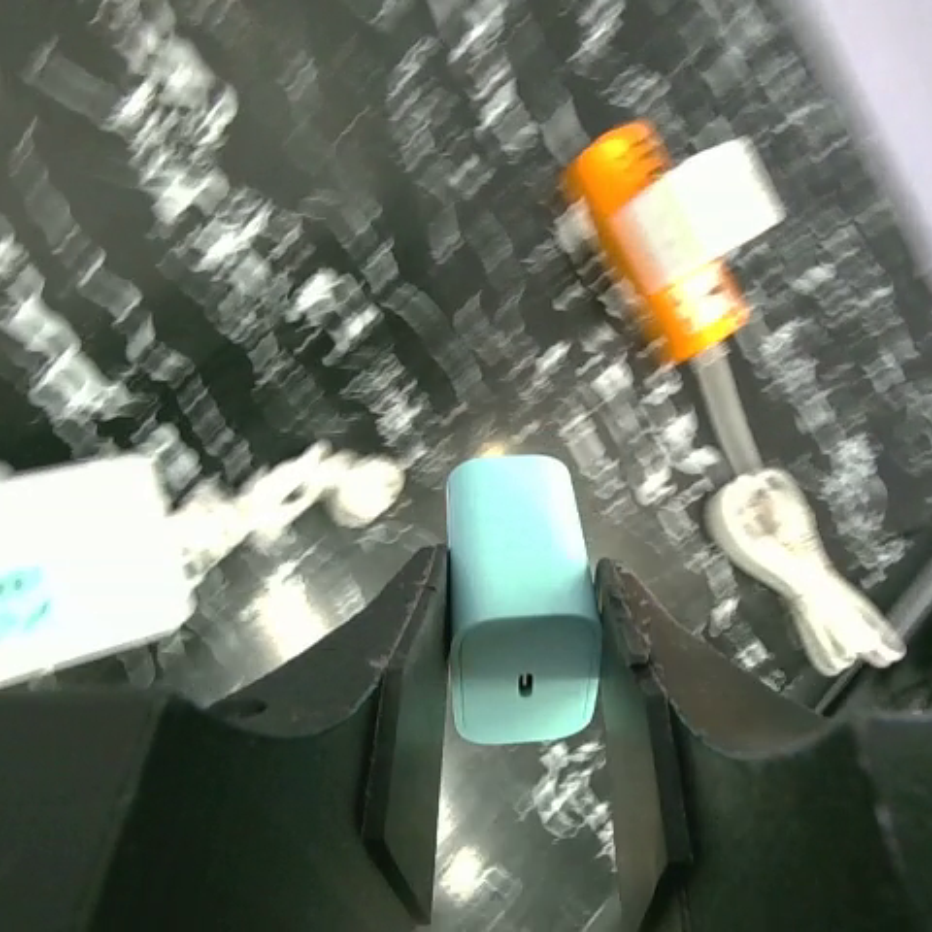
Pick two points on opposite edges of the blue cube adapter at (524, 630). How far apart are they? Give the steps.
Physical span: about 5.6 cm
Endpoints: (521, 455), (527, 740)
Span in pixels = sqrt((527 - 521)^2 + (740 - 455)^2) = 285 px
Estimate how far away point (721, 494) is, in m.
0.528
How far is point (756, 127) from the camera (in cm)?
62.8
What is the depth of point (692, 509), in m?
0.522
